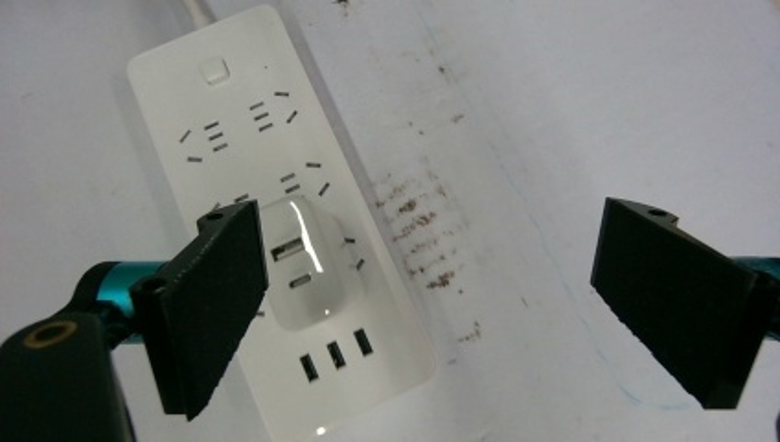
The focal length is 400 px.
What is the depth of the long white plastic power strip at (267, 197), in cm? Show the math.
True span ≈ 21.0 cm
Endpoints: (197, 32), (359, 412)
Apparent span = sqrt((359 - 197)^2 + (412 - 32)^2) = 413 px
Distance from the camera = focal length * true span / apparent span = 400 * 21.0 / 413 = 20.3 cm
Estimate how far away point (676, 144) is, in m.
0.233
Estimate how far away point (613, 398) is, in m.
0.211
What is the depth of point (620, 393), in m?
0.211
